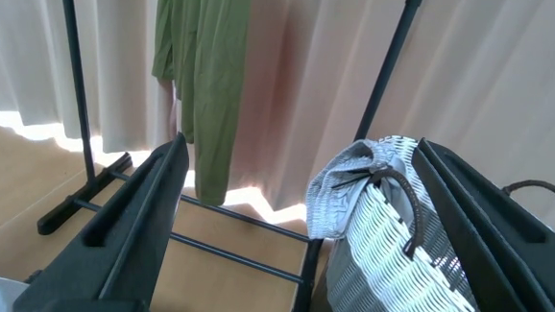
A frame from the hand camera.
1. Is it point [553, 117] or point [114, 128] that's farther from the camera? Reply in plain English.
point [114, 128]
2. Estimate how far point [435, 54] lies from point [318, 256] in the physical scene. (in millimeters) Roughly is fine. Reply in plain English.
Somewhere around 621 mm.
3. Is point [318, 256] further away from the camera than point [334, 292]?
Yes
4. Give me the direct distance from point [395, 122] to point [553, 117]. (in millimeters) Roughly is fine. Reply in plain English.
I'd say 413 mm.
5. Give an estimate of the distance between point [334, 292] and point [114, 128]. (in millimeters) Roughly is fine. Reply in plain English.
About 924 mm.
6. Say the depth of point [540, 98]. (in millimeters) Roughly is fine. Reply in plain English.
Estimated at 806 mm.
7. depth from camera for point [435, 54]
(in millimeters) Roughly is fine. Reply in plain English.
Depth: 778 mm.
